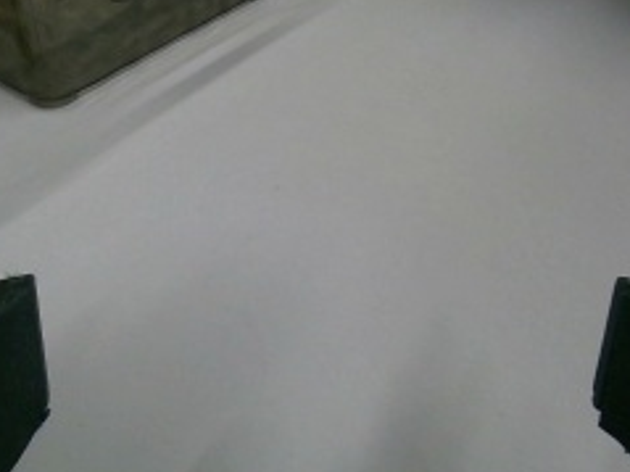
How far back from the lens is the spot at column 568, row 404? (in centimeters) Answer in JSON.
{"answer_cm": 16.3}
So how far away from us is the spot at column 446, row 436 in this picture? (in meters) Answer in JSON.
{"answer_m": 0.150}
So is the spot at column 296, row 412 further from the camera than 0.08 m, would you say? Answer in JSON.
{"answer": true}
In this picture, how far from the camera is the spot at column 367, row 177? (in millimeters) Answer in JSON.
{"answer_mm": 217}
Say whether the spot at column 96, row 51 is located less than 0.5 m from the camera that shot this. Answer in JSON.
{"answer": true}
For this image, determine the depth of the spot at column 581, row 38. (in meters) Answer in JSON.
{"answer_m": 0.329}
